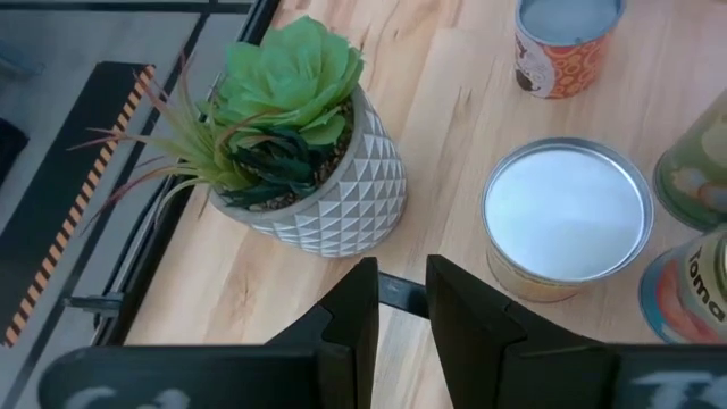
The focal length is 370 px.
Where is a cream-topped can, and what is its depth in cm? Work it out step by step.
Position in the image: (567, 216)
Edge pixels: (525, 145), (596, 280)
Apparent size = sqrt((596 - 525)^2 + (280 - 145)^2) = 153 px
Real size: about 6.9 cm
Depth = focal length * real size / apparent size = 370 * 6.9 / 153 = 16.7 cm
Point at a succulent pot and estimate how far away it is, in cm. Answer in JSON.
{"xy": [329, 205], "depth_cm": 23.8}
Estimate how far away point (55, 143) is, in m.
2.03
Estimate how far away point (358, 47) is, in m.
0.42
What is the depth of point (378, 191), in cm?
27.3
